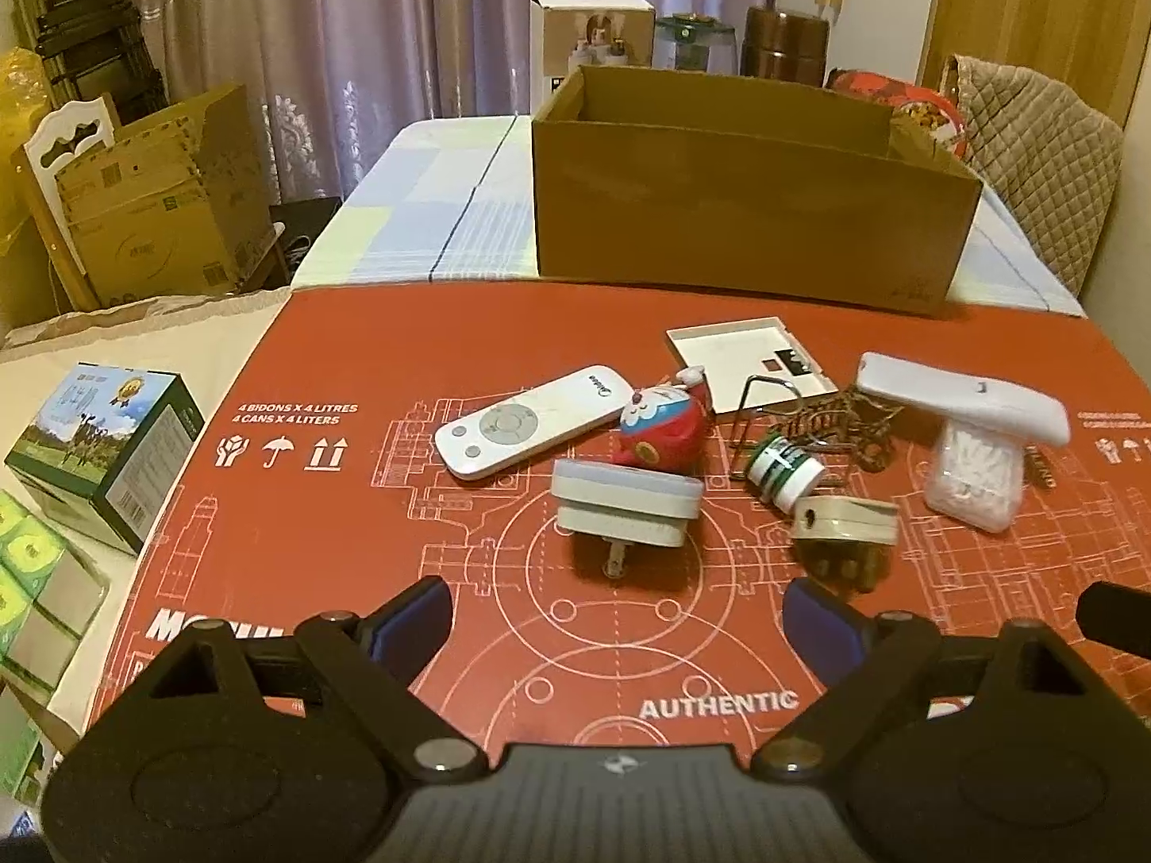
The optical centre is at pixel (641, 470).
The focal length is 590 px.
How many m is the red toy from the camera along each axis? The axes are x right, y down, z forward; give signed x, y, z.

[0.021, -0.004, 0.288]

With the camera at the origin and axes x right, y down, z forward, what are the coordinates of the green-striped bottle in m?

[0.081, 0.015, 0.288]

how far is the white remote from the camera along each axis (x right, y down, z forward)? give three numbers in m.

[-0.051, -0.007, 0.317]

